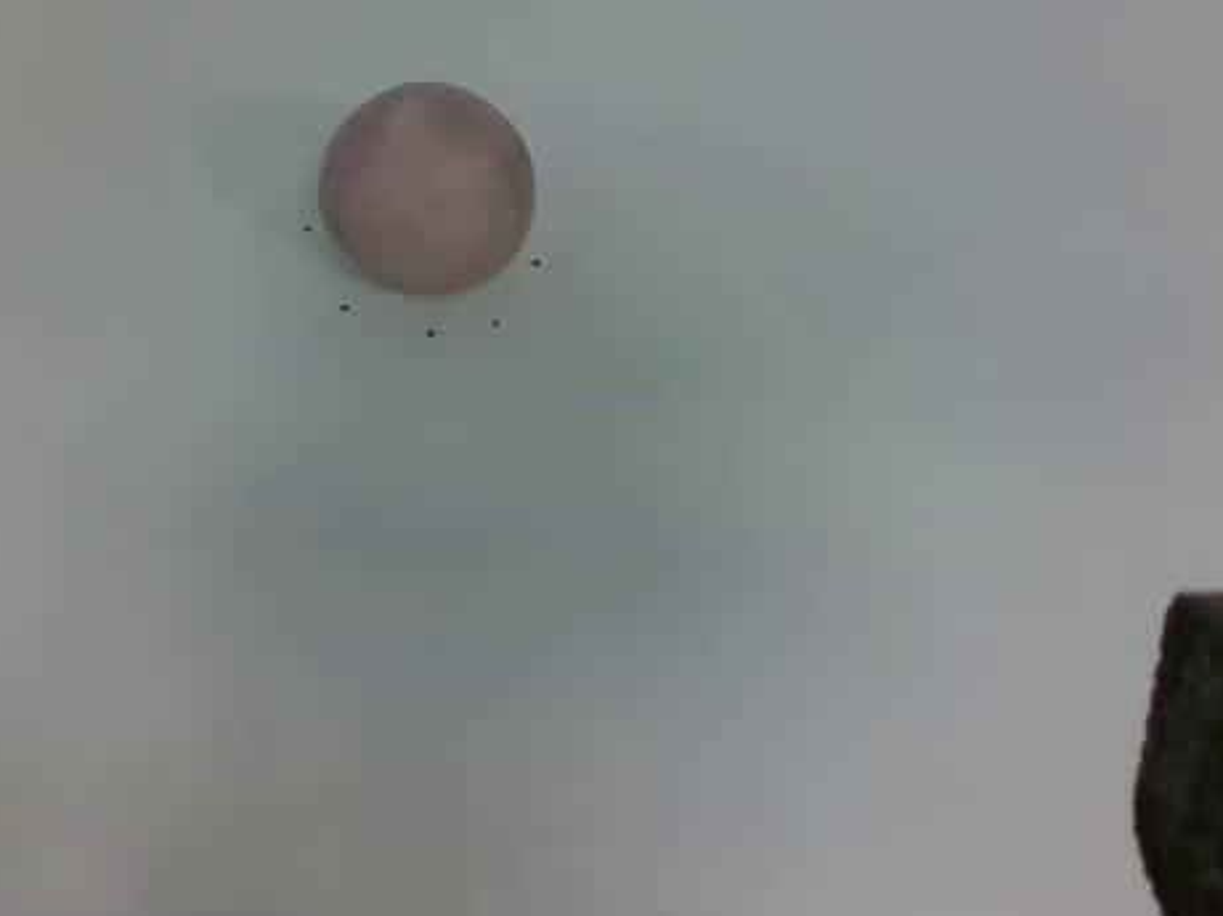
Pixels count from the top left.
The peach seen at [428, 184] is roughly 7 centimeters across.
